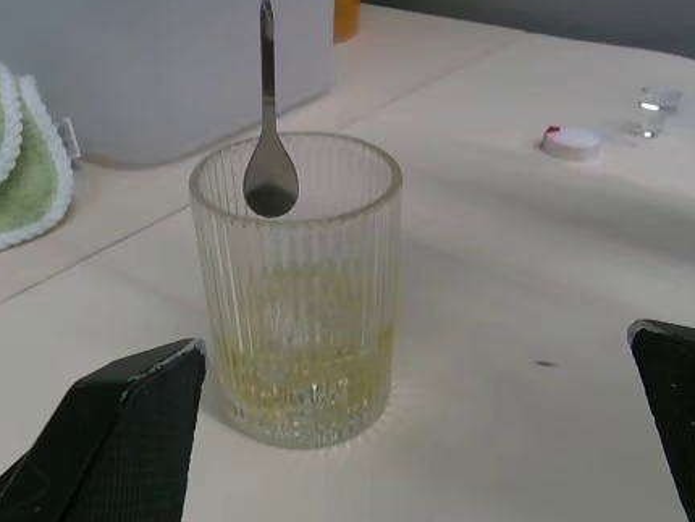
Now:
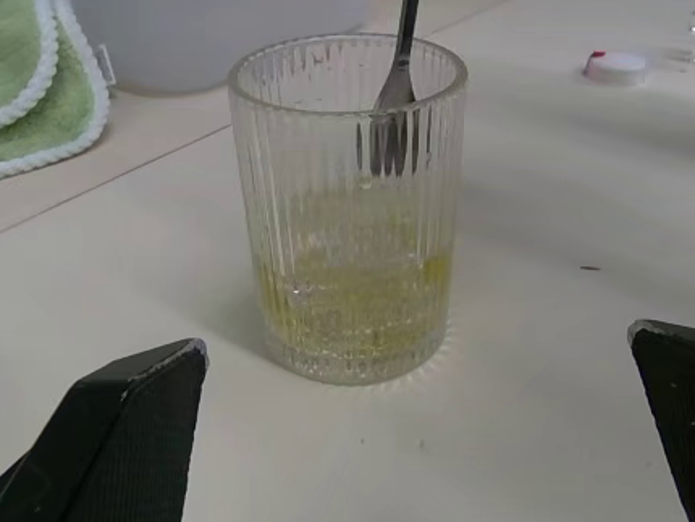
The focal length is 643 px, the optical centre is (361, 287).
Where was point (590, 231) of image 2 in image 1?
[543, 326]
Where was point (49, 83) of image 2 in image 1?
[12, 164]
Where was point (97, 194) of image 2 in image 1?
[60, 279]
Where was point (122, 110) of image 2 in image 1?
[86, 184]
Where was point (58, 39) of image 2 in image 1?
[23, 120]
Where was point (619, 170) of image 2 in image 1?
[572, 257]
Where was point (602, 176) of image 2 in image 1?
[555, 265]
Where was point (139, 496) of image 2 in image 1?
on the gripper
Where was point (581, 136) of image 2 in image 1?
[536, 219]
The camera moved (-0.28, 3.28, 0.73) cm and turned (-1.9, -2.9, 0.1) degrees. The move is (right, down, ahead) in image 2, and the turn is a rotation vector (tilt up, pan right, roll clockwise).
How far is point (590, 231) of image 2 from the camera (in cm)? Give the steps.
Same point in image 1: (543, 326)
Lens distortion: small
With the camera's turn undone = (543, 326) rotated by (1.9, 2.9, -0.1) degrees = (578, 305)
Shift in y = 305 - 231 = 74 px
Pixels from centre = 305 - 287 = 18 px
Depth = (focal length * move down - pixels from centre * move ahead) / shift = (643 * 3.28 - 18 * 0.73) / 74 = (2109.04 - 13.14) / 74 = 2095.9 / 74 = 28.3 cm
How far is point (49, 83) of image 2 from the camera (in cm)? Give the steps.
Same point in image 1: (12, 164)
Lens distortion: small
With the camera's turn undone = (12, 164) rotated by (1.9, 2.9, -0.1) degrees = (51, 146)
Shift in y = 146 - 83 = 63 px
Pixels from centre = 146 - 287 = -141 px
Depth = (focal length * move down - pixels from centre * move ahead) / shift = (643 * 3.28 - (-141) * 0.73) / 63 = (2109.04 - (-102.93)) / 63 = 2211.97 / 63 = 35.1 cm
